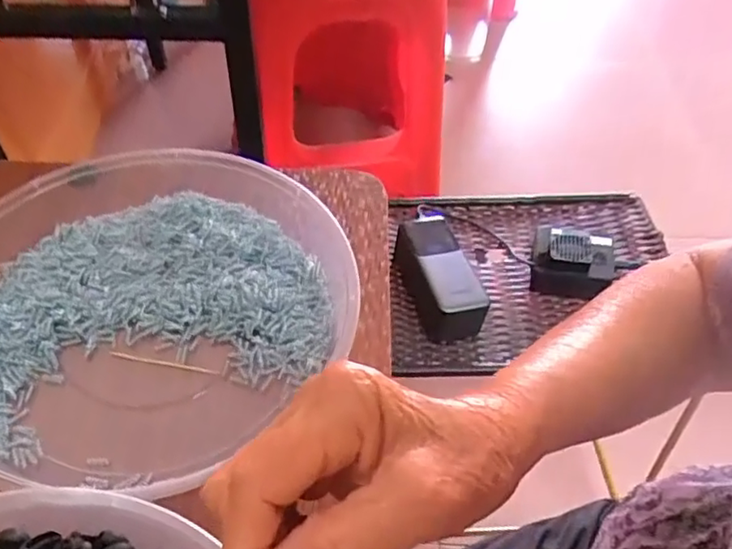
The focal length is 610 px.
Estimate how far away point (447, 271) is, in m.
0.619
